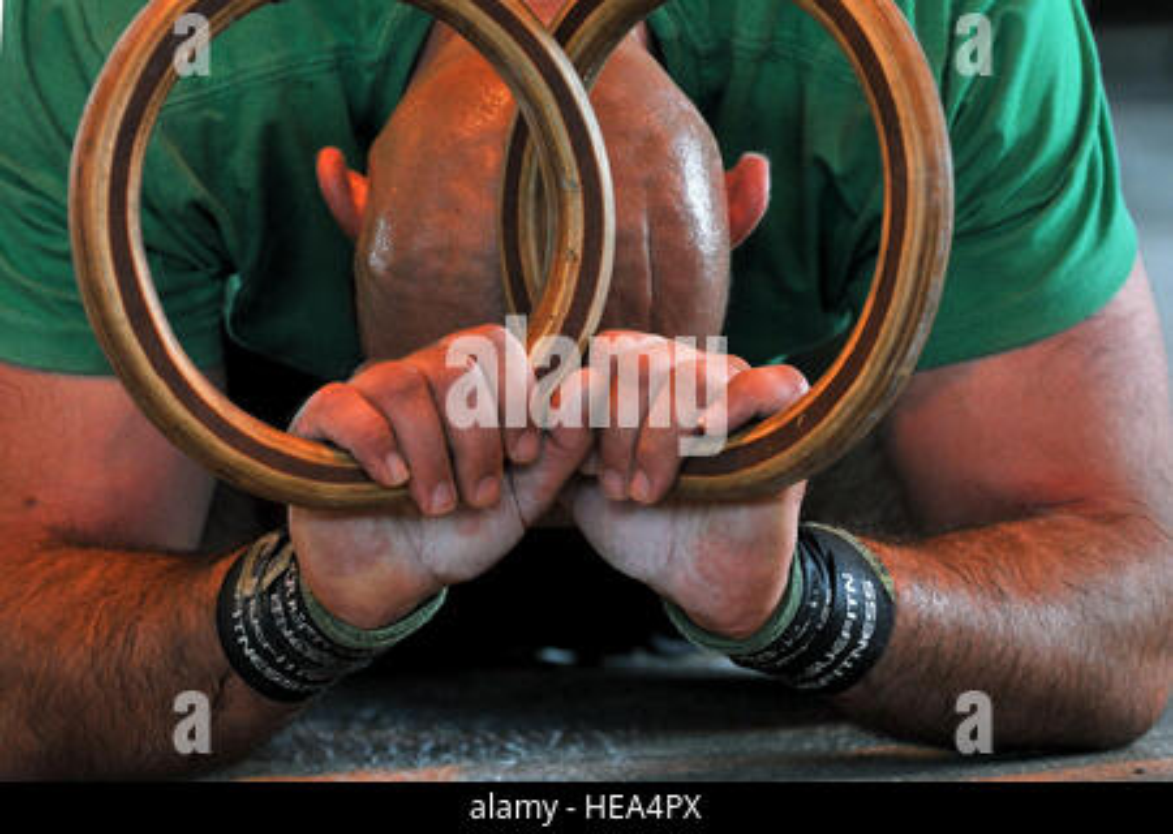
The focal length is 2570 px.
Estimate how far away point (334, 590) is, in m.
1.072
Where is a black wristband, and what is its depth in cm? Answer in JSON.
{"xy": [293, 626], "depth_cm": 111.1}
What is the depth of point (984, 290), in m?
1.301
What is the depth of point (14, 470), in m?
1.271
